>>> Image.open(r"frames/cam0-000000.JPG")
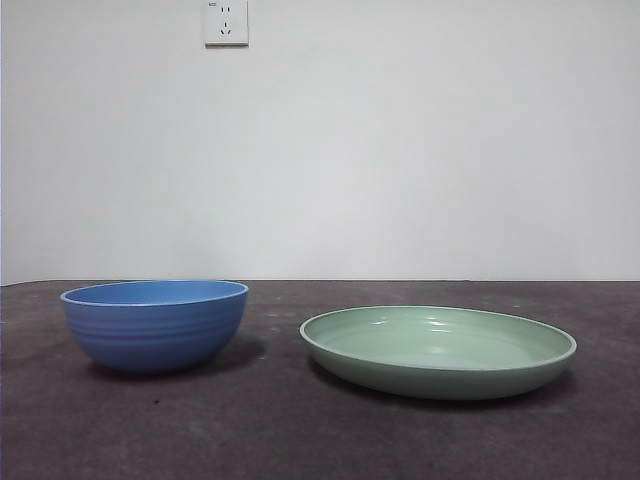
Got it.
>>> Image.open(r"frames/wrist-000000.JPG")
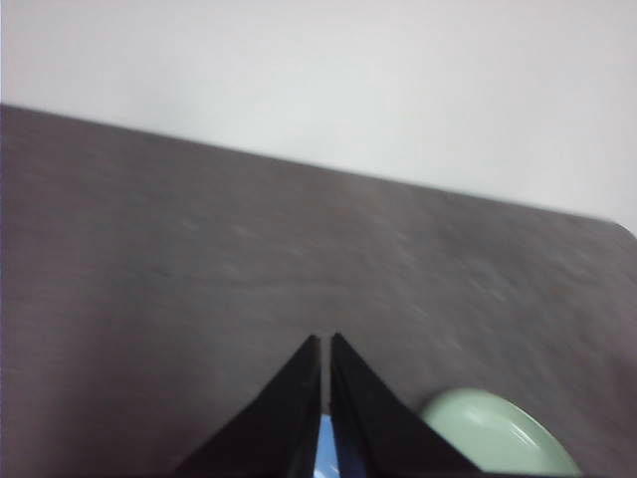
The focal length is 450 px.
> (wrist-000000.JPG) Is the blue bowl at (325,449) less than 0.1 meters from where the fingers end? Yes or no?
No
